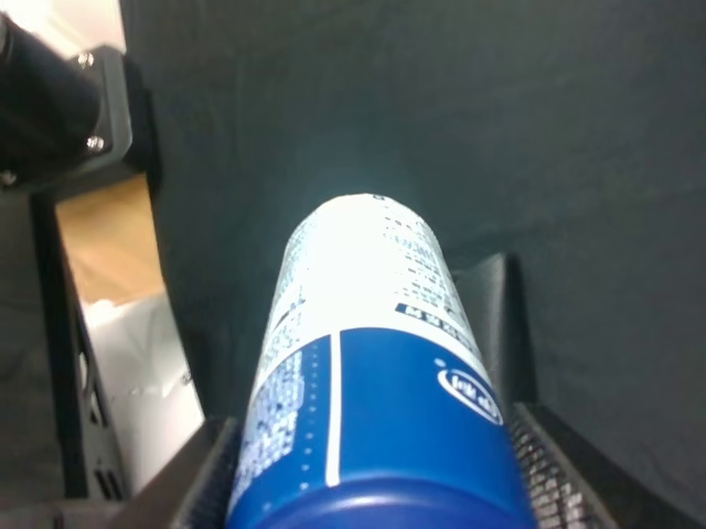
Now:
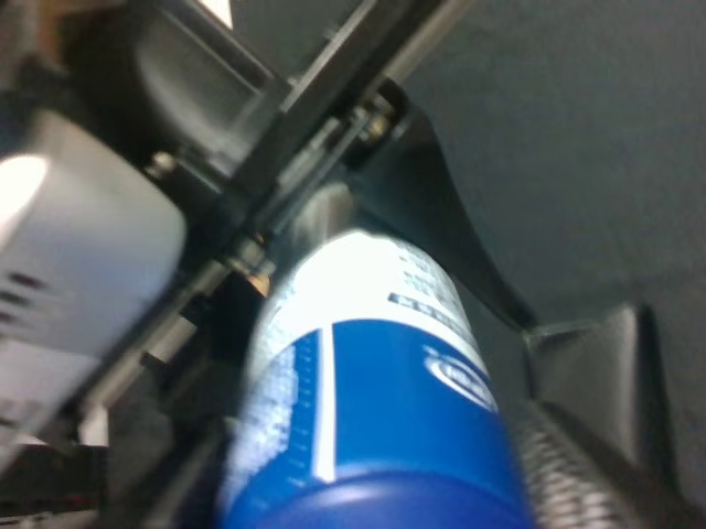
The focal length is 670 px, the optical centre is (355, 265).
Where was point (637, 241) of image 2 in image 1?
[508, 197]
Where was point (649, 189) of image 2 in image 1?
[519, 149]
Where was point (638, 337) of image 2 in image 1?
[506, 282]
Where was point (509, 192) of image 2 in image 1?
[395, 149]
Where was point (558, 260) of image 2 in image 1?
[439, 214]
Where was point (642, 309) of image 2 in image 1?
[510, 257]
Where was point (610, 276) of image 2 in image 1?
[484, 228]
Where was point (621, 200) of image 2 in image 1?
[495, 159]
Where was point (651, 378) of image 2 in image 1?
[517, 319]
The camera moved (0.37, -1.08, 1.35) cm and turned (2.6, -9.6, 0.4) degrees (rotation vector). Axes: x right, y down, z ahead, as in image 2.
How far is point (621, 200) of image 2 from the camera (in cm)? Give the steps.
Same point in image 1: (495, 159)
Lens distortion: small
Corrected for the turn = (495, 159) rotated by (-2.6, 9.6, -0.4) degrees = (616, 184)
Parallax in y = 184 - 200 = -16 px
Pixels from centre = 184 - 265 = -81 px
Depth = (focal length · move down - pixels from centre · move ahead) / parallax = (670 · (-1.08) - (-81) · 1.35) / (-16) = (-723.6 - (-109.35)) / (-16) = -614.25 / (-16) = 38.4 cm
